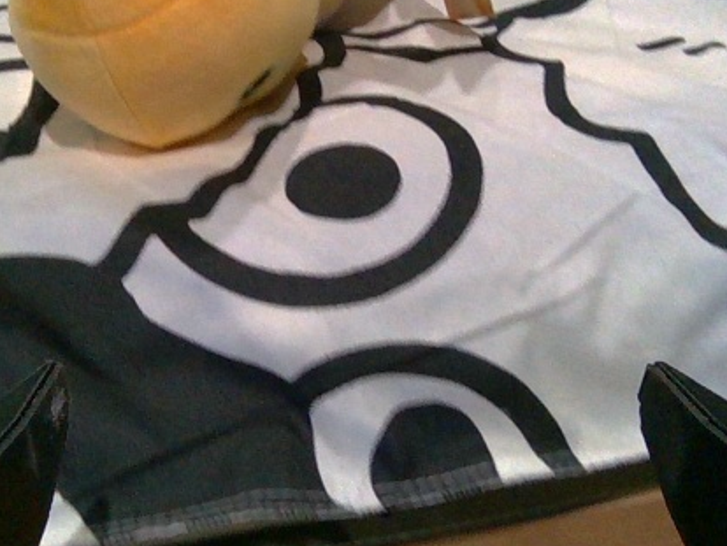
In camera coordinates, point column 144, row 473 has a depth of 16 cm.
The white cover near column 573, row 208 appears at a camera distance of 20 cm.
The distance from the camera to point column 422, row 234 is 19 cm.
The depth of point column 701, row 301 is 19 cm.
